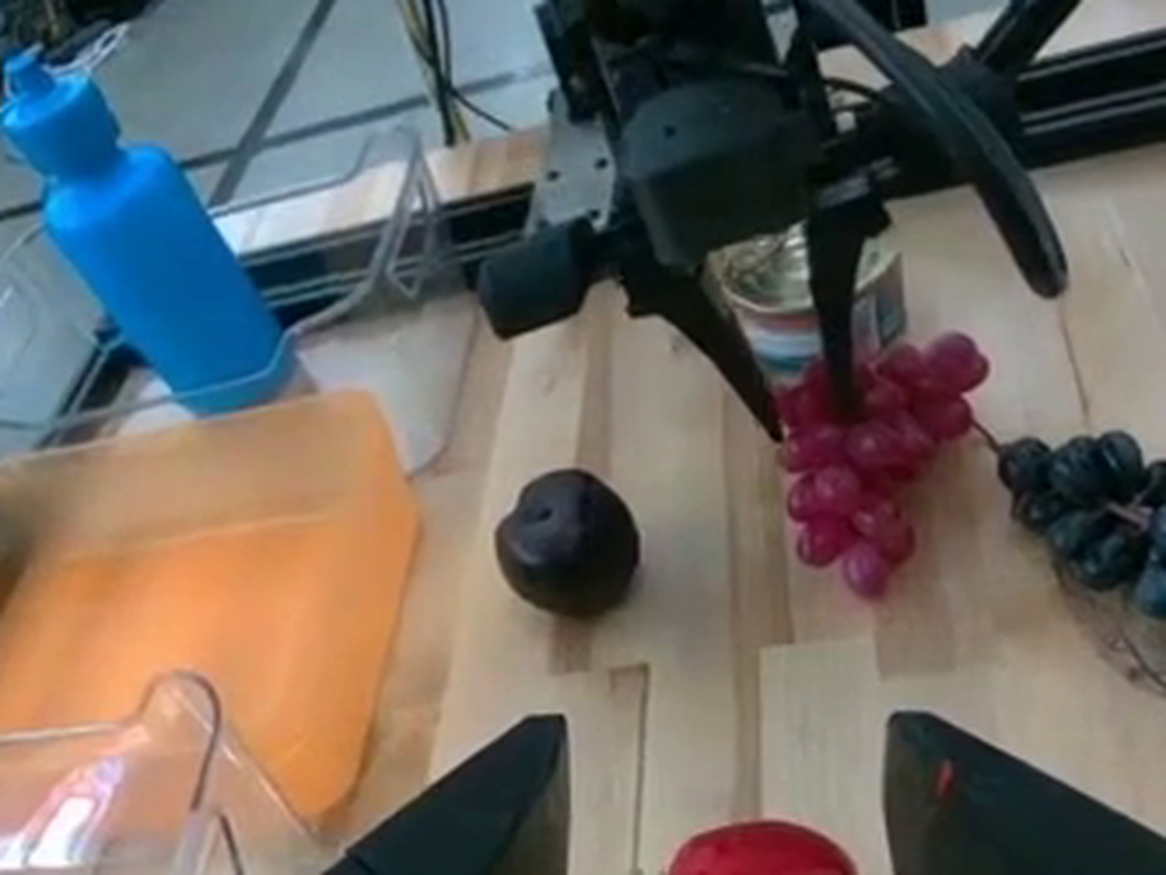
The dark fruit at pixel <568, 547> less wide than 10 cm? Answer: yes
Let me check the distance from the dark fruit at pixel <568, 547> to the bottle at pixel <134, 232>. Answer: About 29.4 cm, straight-line.
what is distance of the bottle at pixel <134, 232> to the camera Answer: 55.8 cm, roughly.
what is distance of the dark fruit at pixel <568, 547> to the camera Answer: Its depth is about 44.4 cm.
